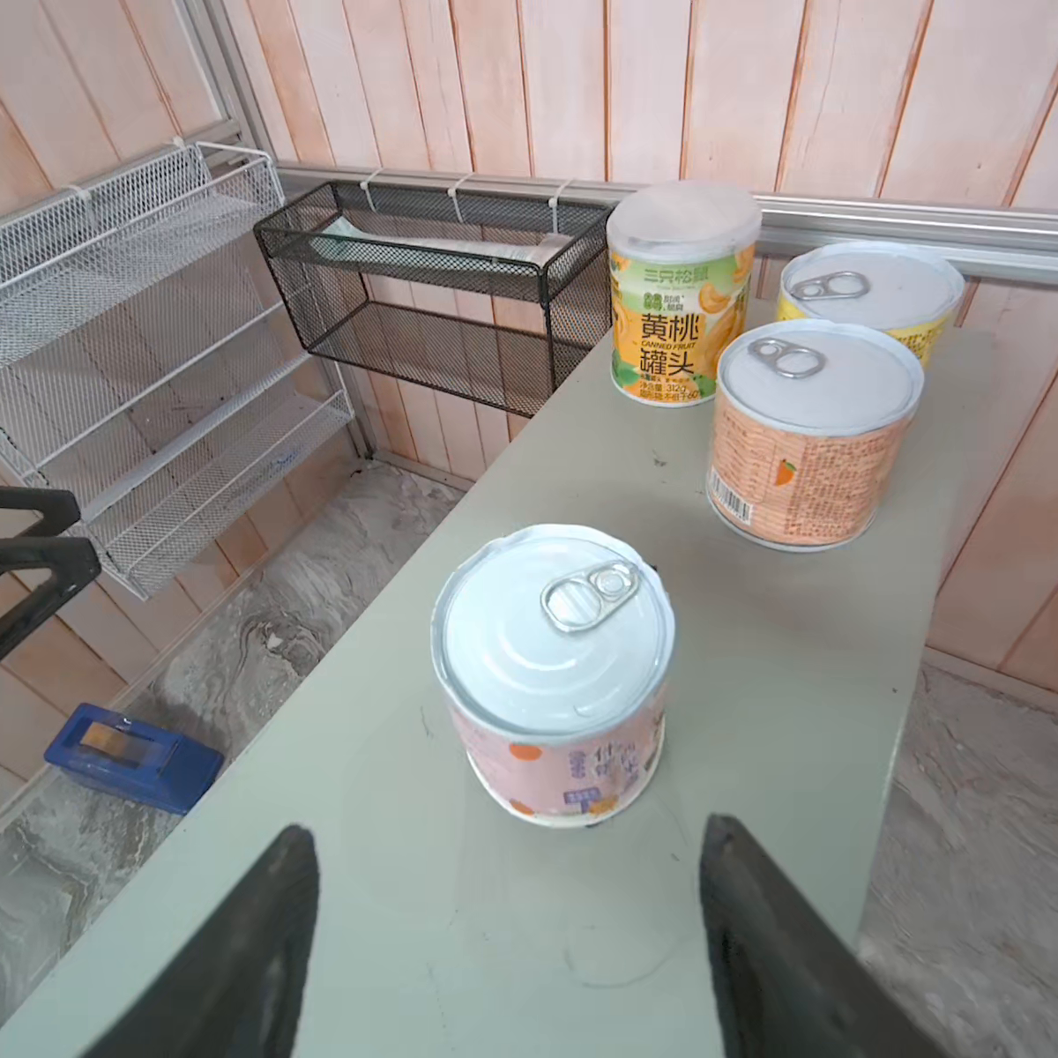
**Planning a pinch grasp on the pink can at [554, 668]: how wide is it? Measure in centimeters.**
6.7 cm

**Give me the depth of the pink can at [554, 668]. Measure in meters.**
0.172 m

